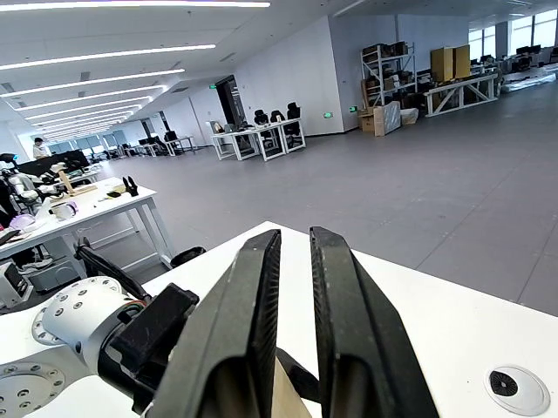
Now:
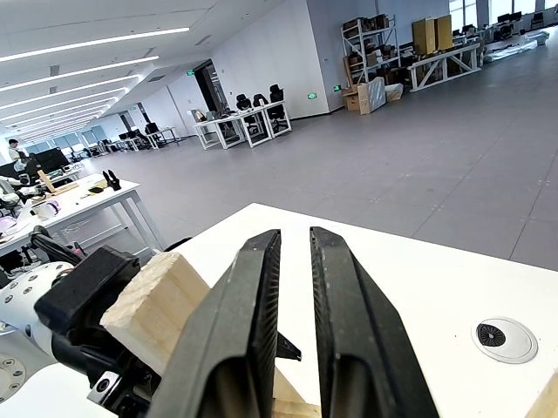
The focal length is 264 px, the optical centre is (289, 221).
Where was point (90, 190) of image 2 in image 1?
[108, 194]
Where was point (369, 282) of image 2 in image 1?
on the gripper
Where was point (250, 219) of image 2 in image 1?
hidden
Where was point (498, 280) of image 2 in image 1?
[512, 326]
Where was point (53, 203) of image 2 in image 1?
[72, 204]
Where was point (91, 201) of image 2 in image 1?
[109, 205]
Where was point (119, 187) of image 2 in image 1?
[136, 193]
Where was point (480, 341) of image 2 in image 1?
[493, 389]
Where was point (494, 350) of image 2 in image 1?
[506, 400]
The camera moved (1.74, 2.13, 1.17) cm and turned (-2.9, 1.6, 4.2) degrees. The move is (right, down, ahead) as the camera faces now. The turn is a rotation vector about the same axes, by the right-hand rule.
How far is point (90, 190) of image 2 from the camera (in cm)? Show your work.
In image 1: (108, 194)
Lens distortion: small
Without the rotation = (108, 194) rotated by (2.9, -1.6, -4.2) degrees = (94, 194)
Shift in x = 94 - 90 = 4 px, too small to triangulate
Depth ≈ 170.9 cm
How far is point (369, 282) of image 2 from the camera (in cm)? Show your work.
In image 1: it moves with the camera, so can't triangulate
Depth ≈ 6.7 cm
